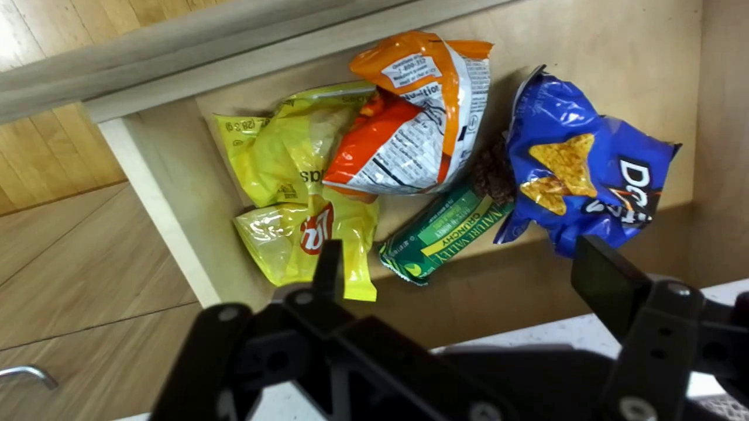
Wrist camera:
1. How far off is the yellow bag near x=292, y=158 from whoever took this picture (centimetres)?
26.8
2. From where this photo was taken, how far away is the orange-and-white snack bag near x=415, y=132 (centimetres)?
23.1
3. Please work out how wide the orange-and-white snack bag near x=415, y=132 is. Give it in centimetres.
6.6
